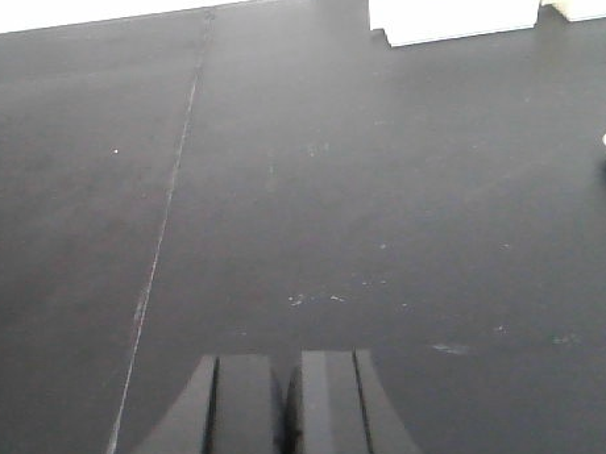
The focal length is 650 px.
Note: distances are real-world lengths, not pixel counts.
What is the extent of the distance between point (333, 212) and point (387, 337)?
0.11 meters

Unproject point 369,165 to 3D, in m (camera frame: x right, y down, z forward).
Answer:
(0.044, -0.041, 0.432)

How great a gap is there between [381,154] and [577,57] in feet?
0.67

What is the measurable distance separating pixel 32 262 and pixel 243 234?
0.13 meters

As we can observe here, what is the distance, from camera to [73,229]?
0.41 metres

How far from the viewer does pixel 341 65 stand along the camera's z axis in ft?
1.89

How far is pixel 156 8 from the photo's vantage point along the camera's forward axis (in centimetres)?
76.7

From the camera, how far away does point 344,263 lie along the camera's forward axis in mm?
352

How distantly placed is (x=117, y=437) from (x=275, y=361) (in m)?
0.08

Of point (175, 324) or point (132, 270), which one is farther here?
point (132, 270)

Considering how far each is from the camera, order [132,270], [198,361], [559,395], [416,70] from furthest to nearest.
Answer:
1. [416,70]
2. [132,270]
3. [198,361]
4. [559,395]

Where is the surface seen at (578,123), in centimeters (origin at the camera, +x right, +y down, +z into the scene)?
(18.4, -6.9, 44.2)

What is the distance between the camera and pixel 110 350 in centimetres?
31.9

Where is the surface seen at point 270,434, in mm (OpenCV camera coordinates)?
(-4, 29, 91)

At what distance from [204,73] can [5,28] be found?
0.33m

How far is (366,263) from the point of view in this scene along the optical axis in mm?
350

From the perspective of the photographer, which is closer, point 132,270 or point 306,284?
point 306,284

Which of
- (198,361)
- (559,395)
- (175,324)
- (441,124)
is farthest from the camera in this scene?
(441,124)

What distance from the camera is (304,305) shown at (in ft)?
1.08

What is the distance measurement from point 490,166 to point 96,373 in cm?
26.4

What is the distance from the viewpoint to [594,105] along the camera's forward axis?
458mm

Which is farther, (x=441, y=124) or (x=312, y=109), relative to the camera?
(x=312, y=109)

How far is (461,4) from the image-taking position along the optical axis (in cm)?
56.5
